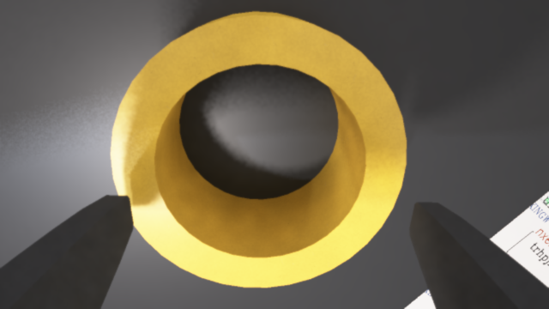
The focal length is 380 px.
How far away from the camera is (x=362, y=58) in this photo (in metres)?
0.122

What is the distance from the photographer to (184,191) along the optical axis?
6.36 inches

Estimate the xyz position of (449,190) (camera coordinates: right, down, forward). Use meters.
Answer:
(0.092, 0.019, 0.198)

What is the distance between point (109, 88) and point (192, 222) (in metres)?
0.073

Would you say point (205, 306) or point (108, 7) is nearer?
point (108, 7)

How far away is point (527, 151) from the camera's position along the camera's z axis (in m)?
0.192

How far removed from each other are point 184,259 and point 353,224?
68 millimetres

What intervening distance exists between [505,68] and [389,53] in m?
0.056

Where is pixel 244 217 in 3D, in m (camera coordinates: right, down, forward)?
(-0.014, 0.030, 0.176)

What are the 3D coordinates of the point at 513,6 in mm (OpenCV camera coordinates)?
(105, -65, 165)

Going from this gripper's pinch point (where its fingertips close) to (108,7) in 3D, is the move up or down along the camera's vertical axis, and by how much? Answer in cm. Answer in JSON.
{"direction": "up", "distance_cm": 8.2}

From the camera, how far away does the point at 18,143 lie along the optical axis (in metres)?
0.177

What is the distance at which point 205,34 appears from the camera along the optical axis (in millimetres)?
117

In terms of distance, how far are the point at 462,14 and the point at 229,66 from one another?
0.112 m

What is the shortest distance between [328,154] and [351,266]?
0.071m

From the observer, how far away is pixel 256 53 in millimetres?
120

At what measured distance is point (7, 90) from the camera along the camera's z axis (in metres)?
0.167

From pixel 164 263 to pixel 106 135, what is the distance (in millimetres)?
77

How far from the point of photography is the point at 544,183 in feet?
0.654

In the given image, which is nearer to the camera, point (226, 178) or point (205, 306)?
point (226, 178)

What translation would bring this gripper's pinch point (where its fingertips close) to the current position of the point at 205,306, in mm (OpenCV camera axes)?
(-39, 68, 90)

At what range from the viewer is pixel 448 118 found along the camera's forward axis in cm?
18.3

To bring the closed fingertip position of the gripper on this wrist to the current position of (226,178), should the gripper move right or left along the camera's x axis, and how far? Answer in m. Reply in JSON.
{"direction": "left", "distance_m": 0.023}

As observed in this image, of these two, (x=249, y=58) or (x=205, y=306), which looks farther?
(x=205, y=306)

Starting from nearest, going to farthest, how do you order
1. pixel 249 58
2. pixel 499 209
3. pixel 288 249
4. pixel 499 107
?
pixel 249 58 < pixel 288 249 < pixel 499 107 < pixel 499 209

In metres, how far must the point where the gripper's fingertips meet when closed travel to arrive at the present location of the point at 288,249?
0.030

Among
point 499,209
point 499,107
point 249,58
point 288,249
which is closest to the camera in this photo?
point 249,58
